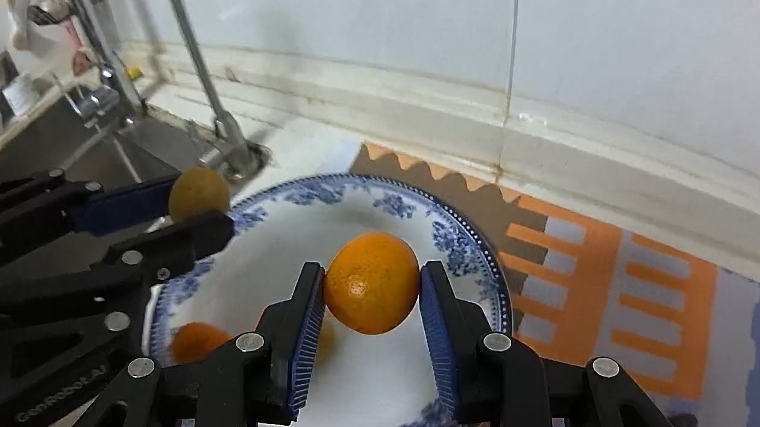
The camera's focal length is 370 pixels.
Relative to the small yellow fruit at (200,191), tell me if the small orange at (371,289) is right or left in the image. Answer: Right
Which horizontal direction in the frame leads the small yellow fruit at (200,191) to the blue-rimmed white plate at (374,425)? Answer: Right
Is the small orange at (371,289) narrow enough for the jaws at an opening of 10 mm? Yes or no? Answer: No
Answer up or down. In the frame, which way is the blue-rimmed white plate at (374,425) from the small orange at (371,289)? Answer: Down
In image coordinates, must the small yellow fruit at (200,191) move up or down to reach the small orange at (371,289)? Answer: Down
